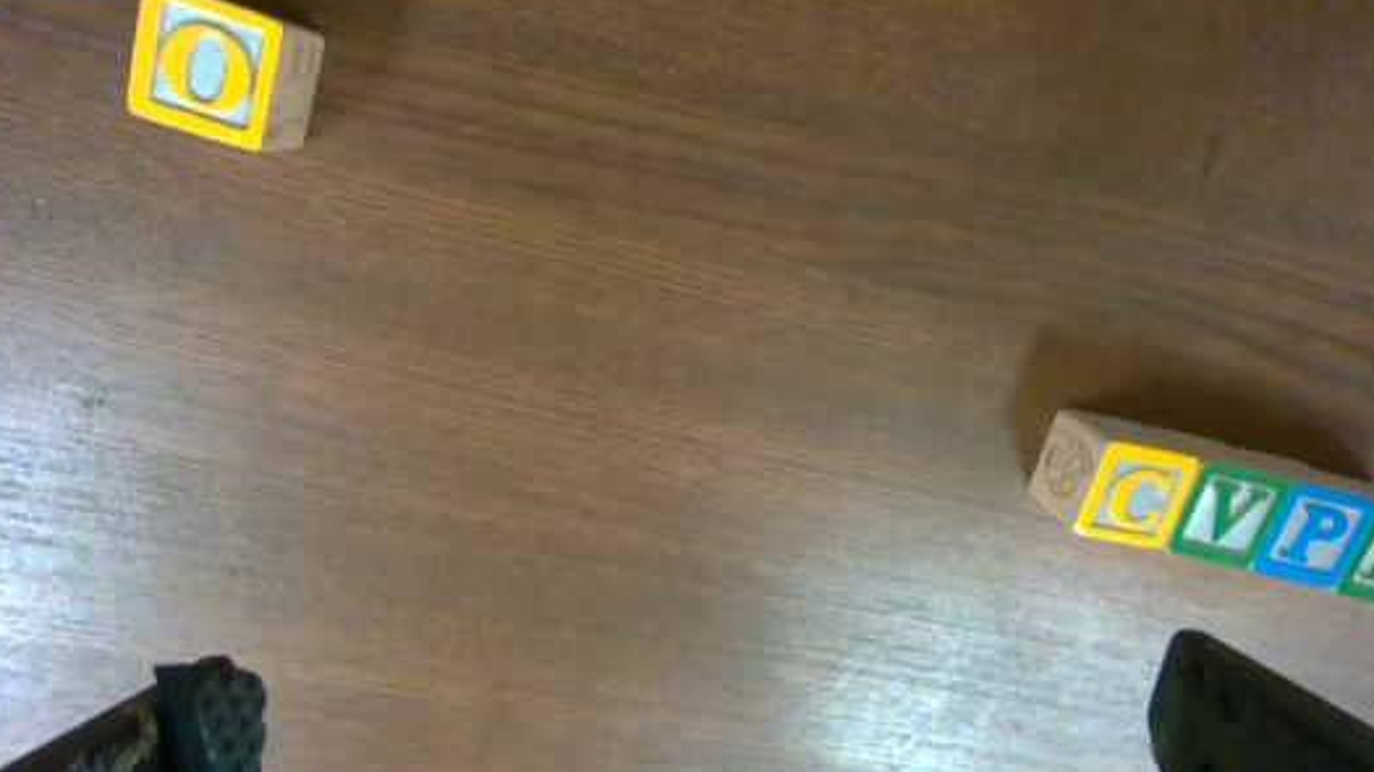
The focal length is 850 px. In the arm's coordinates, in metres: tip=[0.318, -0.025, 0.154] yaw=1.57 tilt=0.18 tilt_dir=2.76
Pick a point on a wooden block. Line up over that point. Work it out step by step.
Wooden block: at (223, 74)
Going straight down, the gripper lands at: (642, 355)
Offset right in the picture ~ -0.097 m
Offset up in the picture ~ 0.075 m
Picture right, in the arm's axes = (cos(yaw), sin(yaw)) = (cos(1.57), sin(1.57)) = (0.001, 1.000)
Picture up, in the arm's axes = (-sin(yaw), cos(yaw)) = (-1.000, 0.001)
Move = offset right * picture right + offset up * picture up = -0.097 * (0.001, 1.000) + 0.075 * (-1.000, 0.001) = (-0.075, -0.097) m
New position = tip + move = (0.318, -0.025) + (-0.075, -0.097) = (0.243, -0.122) m
Distance to move = sqrt((-0.075)**2 + (-0.097)**2) = 0.123 m
Lined up before moving (within 0.02 m)? 0.123 >= 0.02, so no
